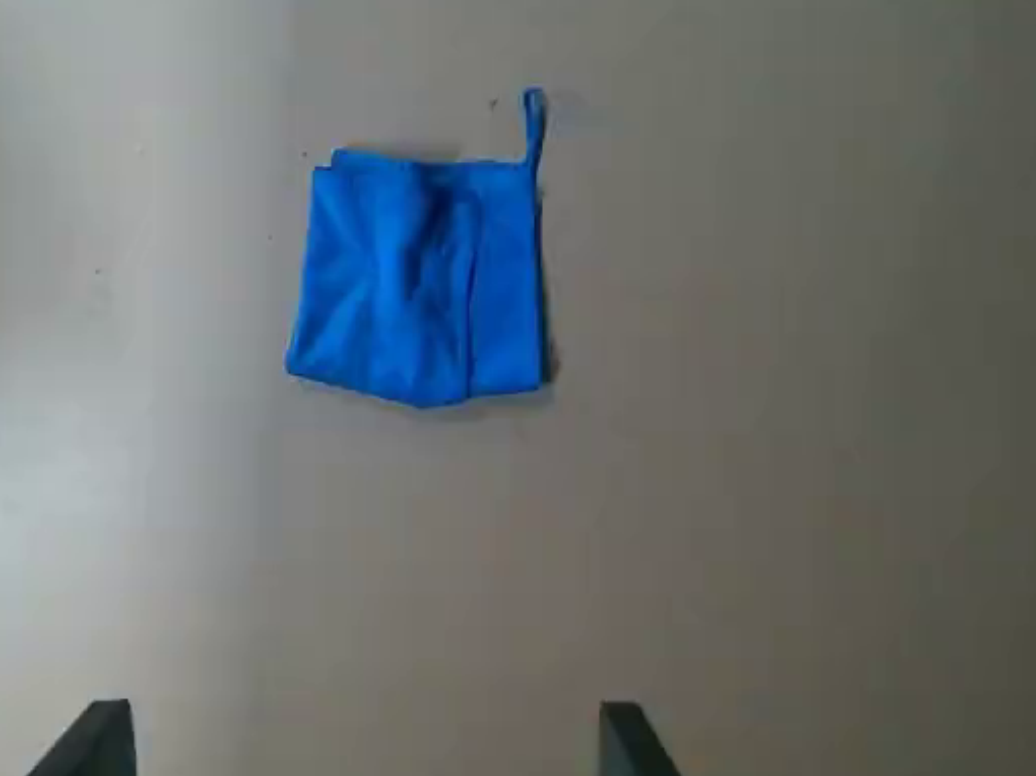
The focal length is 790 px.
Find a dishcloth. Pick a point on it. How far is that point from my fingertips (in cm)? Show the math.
Where the fingertips would meet: at (371, 709), depth ≈ 15.6 cm
Dishcloth: at (417, 275), depth ≈ 49.2 cm
Forward = object depth − fingertip depth = 49.2 − 15.6 = 33.6 cm
Right of the fingertips ≈ 1.0 cm
Down from the fingertips ≈ -15.4 cm
Distance = √(forward² + right² + down²) = √(33.6² + 1.0² + (-15.4)²) = 37.0 cm
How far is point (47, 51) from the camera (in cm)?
48.5
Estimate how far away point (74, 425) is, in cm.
53.1
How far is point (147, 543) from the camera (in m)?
0.547
